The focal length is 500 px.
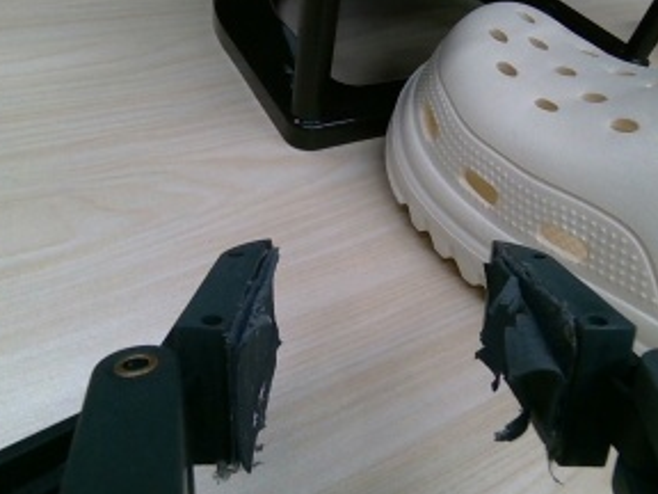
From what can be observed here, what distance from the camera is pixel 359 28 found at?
334 mm

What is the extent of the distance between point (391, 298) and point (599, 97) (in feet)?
0.334

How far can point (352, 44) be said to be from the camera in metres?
0.317

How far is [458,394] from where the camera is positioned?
16.7 cm

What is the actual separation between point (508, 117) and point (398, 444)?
117 mm

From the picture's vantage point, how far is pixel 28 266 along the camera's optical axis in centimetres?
17.9

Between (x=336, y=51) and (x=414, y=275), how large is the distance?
0.572 feet

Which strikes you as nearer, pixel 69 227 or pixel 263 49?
pixel 69 227

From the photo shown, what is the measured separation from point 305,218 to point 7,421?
0.126 metres

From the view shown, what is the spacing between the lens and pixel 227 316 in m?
0.076

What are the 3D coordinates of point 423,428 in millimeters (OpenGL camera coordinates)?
(30, -58, -157)

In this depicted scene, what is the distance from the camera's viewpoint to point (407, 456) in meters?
0.150

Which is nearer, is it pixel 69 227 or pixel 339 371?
pixel 339 371

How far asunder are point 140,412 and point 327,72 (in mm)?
193

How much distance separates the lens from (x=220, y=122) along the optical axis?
0.250 m

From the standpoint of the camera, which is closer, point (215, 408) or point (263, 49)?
point (215, 408)

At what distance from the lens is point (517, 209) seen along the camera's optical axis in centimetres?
17.1

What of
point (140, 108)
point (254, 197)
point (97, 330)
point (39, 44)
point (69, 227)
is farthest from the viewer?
point (39, 44)

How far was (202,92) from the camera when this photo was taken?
10.42 inches

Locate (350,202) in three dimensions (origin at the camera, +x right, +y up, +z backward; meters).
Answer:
(0.010, 0.020, -0.224)

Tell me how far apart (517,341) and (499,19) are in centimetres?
16.8

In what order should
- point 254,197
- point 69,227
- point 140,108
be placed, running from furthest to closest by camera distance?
1. point 140,108
2. point 254,197
3. point 69,227

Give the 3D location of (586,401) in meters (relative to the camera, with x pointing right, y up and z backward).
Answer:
(0.040, -0.024, -0.075)
